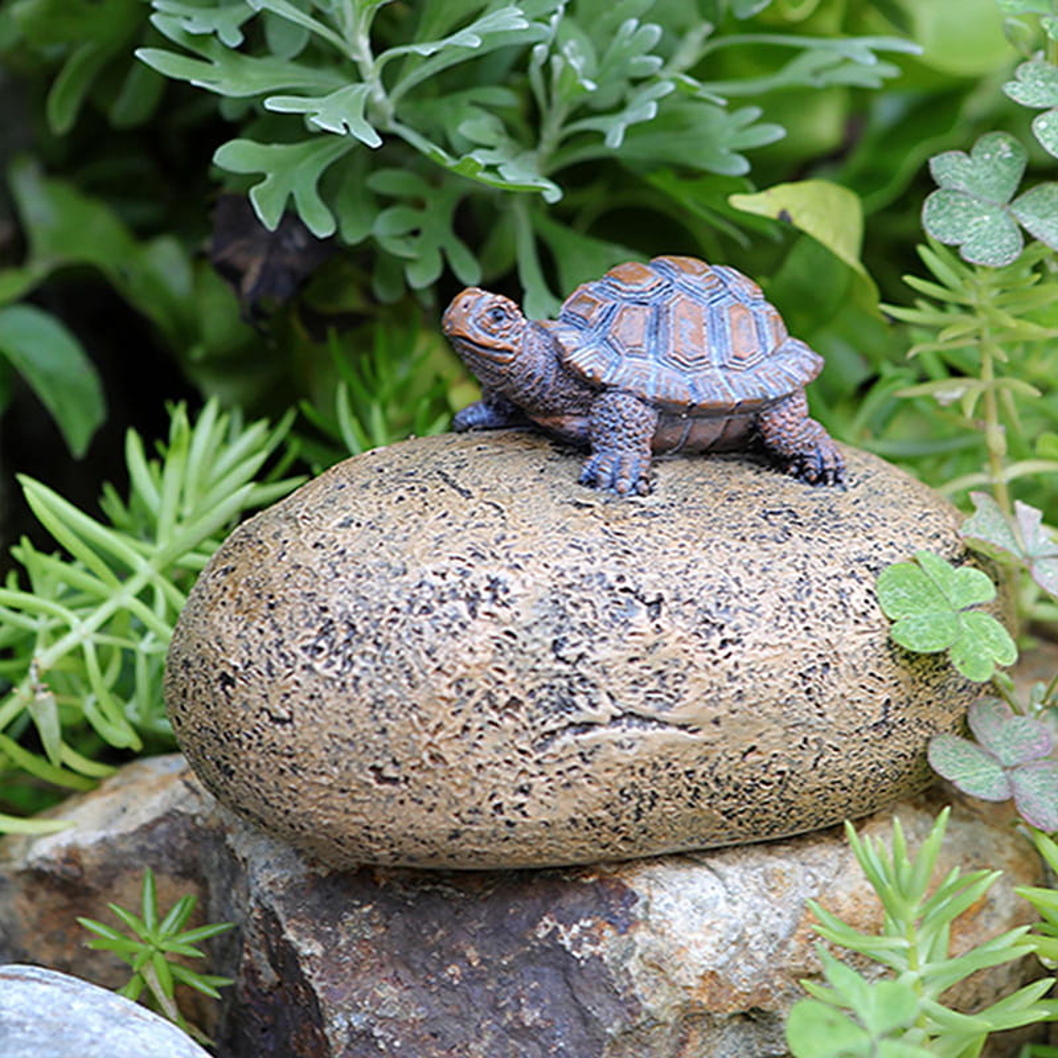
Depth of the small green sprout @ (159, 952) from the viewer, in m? The small green sprout @ (159, 952) has a depth from the camera of 0.254 m.
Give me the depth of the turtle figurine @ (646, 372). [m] The turtle figurine @ (646, 372) is at a depth of 0.256 m.
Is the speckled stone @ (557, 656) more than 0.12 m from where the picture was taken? yes
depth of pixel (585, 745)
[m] Pixel (585, 745) has a depth from the camera of 0.235 m.
